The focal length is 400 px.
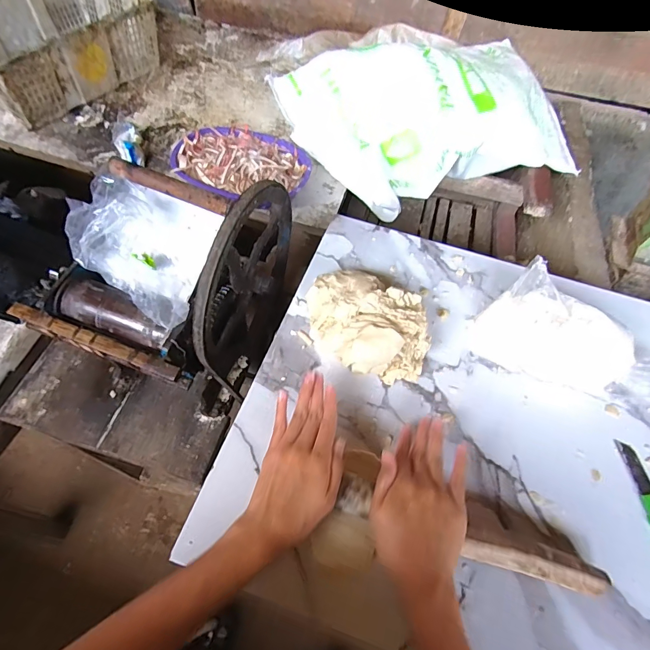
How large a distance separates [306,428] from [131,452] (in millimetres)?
386

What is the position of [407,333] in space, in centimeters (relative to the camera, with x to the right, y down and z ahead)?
(9.5, 0.9, 45.4)

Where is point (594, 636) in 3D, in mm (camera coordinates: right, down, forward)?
(242, 280, 355)

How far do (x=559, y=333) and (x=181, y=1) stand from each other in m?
1.581

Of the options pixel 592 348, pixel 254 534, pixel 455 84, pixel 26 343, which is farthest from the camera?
pixel 455 84

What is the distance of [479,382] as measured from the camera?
482mm

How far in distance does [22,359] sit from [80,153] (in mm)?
520

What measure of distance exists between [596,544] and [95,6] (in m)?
1.673

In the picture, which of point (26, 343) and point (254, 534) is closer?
point (254, 534)

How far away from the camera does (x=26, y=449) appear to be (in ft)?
3.776

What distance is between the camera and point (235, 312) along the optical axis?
536 mm

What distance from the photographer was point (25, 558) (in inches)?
40.49

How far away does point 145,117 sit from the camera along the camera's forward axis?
1036 mm

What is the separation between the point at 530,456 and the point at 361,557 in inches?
8.54

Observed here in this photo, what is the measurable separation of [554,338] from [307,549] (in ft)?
1.168

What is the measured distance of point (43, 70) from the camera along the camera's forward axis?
3.005 feet

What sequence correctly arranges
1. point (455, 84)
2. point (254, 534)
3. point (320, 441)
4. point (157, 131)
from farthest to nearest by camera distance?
1. point (157, 131)
2. point (455, 84)
3. point (320, 441)
4. point (254, 534)

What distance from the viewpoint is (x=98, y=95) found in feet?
3.430

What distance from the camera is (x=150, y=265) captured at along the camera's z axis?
49.4cm

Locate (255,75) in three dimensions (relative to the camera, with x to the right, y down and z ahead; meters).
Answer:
(-0.205, -0.736, 1.166)

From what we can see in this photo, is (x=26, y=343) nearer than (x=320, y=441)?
No

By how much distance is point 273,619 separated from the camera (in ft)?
3.282

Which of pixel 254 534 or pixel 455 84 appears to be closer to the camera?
pixel 254 534
